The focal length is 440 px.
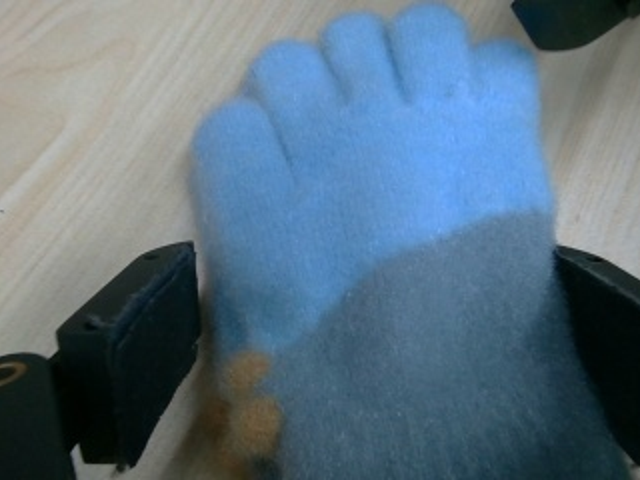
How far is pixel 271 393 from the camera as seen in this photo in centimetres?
7.2

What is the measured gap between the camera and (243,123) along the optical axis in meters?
0.09

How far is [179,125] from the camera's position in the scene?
0.398ft

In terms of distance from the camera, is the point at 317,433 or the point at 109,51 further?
the point at 109,51

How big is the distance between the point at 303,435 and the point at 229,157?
0.178 ft

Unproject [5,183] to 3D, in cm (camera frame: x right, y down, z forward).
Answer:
(-8.2, -1.5, 11.4)

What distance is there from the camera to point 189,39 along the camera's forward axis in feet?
0.43

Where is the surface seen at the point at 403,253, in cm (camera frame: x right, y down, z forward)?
(1.4, 0.2, 7.5)

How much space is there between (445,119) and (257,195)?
0.04m

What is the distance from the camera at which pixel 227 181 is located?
0.09 meters

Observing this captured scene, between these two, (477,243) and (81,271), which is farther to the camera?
(81,271)

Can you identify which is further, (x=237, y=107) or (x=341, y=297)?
(x=237, y=107)

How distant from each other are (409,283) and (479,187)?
0.02 meters

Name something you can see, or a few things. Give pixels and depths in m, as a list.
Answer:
- glove (381, 231): 0.077 m

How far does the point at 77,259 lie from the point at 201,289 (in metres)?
0.04

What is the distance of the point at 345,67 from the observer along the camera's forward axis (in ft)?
0.32

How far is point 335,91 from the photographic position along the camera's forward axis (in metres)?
0.10

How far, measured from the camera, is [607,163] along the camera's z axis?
12.2 centimetres
